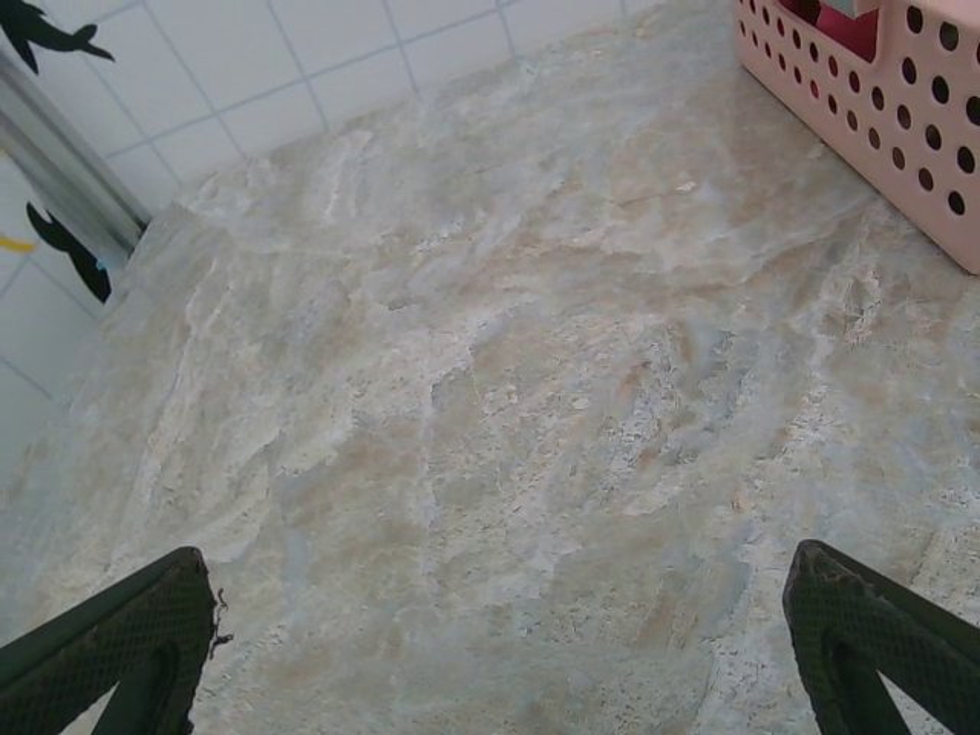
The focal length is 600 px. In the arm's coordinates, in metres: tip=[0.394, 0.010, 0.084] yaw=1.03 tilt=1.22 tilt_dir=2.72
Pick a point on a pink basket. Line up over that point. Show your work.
Pink basket: pixel (899, 114)
Where the gripper would land: (593, 701)
Offset right in the picture ≈ 0.127 m
Offset up in the picture ≈ 0.153 m
Picture right, in the arm's axes = (cos(yaw), sin(yaw)) = (cos(1.03), sin(1.03)) = (0.515, 0.857)
Picture up, in the arm's axes = (-sin(yaw), cos(yaw)) = (-0.857, 0.515)
Move = offset right × picture right + offset up × picture up = 0.127 × (0.515, 0.857) + 0.153 × (-0.857, 0.515) = (-0.066, 0.188) m
Goal = tip + move = (0.394, 0.010) + (-0.066, 0.188) = (0.328, 0.198) m
Length of the move = √((-0.066)² + 0.188²) = 0.199 m
Lined up before the move (within 0.02 m)? 0.199 ≥ 0.02, so no
